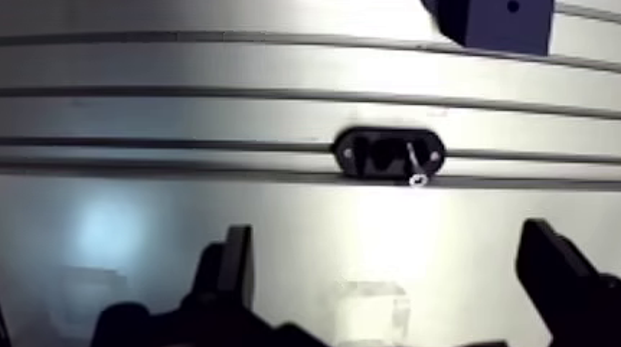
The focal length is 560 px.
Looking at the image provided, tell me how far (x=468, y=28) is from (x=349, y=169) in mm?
173

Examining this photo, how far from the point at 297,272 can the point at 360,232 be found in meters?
0.076

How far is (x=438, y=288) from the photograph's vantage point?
0.567m

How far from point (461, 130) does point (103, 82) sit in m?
0.334

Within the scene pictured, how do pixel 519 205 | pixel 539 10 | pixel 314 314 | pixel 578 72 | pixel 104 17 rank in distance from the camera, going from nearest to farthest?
pixel 539 10 < pixel 104 17 < pixel 578 72 < pixel 519 205 < pixel 314 314

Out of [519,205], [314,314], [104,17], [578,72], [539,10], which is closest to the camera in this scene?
[539,10]

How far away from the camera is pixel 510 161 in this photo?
20.67 inches

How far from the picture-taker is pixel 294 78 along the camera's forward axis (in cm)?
48.0

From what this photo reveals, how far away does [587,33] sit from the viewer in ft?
1.557

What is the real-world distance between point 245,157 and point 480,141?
223mm

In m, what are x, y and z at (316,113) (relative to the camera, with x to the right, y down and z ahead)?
(0.005, -0.054, 0.494)

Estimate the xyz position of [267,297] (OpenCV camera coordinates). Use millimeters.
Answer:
(-44, 127, 558)

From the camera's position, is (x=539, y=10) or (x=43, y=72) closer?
(x=539, y=10)

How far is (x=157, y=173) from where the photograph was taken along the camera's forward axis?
50.1cm

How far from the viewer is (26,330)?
1.838ft

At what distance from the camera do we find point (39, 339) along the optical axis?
56.6 cm

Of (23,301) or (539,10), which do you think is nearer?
(539,10)

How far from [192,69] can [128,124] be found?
8.0cm

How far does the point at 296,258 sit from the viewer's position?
21.28 inches

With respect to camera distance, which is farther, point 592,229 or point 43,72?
point 592,229

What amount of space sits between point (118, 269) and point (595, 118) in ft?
1.676

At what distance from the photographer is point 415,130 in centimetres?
50.2

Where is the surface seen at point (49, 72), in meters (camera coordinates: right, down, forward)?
(-0.239, -0.093, 0.463)
